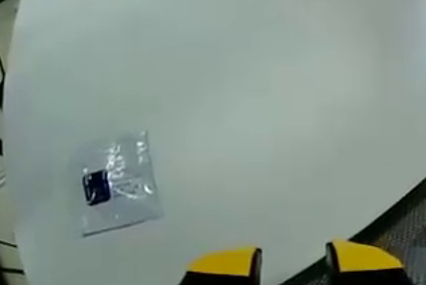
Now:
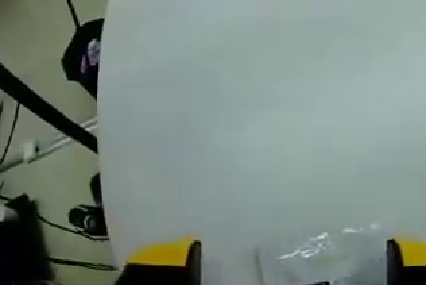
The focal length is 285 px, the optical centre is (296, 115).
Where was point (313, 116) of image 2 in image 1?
[112, 71]
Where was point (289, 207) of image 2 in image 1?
[91, 127]
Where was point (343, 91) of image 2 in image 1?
[133, 51]
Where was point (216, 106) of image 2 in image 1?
[62, 76]
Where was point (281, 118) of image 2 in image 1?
[94, 75]
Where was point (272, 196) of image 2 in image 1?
[83, 122]
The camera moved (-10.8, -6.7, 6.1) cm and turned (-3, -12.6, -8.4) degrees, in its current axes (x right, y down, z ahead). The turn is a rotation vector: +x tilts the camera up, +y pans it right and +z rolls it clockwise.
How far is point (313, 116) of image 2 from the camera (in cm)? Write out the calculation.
In image 1: (112, 71)
Lens distortion: too large to triangulate
Depth by eye ≈ 16.1 cm
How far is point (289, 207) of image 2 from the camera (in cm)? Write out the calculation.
In image 1: (91, 127)
Lens distortion: too large to triangulate
Depth by eye ≈ 14.0 cm
